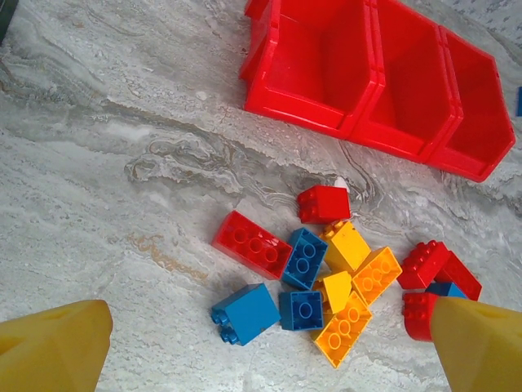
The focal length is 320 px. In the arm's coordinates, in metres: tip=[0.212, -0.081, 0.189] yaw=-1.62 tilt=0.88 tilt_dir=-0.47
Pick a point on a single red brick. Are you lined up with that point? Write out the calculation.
Single red brick: pixel (325, 202)
Going straight down, the gripper lands at: (165, 310)
Error right in the image ≈ 0.134 m
Error up in the image ≈ 0.098 m
Image right, in the arm's axes = (cos(yaw), sin(yaw)) = (cos(-1.62), sin(-1.62)) = (-0.049, -0.999)
Image up, in the arm's axes = (-sin(yaw), cos(yaw)) = (0.999, -0.049)
Move = error right · image right + error up · image up = 0.134 · (-0.049, -0.999) + 0.098 · (0.999, -0.049) = (0.091, -0.139) m
Goal = tip + move = (0.212, -0.081) + (0.091, -0.139) = (0.303, -0.220) m
Distance to move = √(0.091² + (-0.139)²) = 0.166 m
Lined up (within 0.02 m)? 0.166 ≥ 0.02, so no
